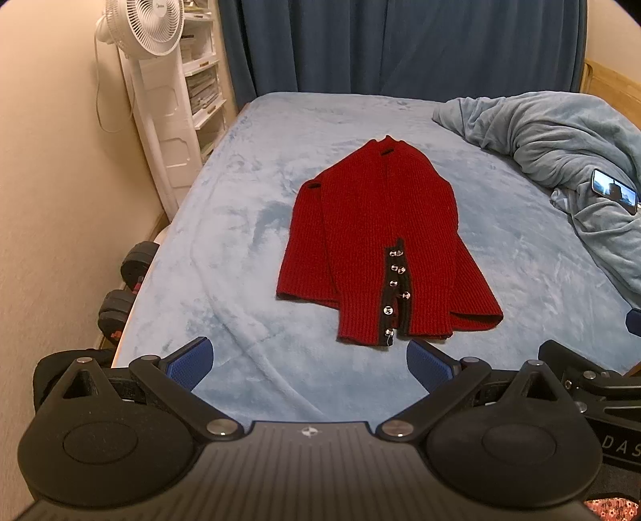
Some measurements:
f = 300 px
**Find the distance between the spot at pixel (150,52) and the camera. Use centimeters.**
58.4 centimeters.

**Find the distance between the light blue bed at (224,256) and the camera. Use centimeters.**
51.7 centimeters.

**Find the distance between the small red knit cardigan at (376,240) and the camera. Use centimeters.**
49.8 centimeters.

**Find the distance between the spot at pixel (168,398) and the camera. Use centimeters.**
6.8 centimeters.

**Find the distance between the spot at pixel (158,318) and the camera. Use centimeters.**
41.8 centimeters.

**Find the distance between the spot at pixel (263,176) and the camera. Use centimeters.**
71.6 centimeters.

